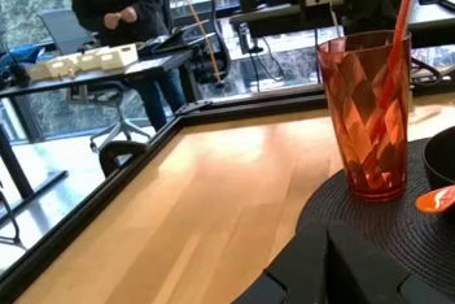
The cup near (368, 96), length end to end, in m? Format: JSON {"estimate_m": 0.179}
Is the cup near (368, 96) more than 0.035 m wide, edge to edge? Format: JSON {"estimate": true}
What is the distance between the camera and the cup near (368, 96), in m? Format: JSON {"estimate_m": 0.401}
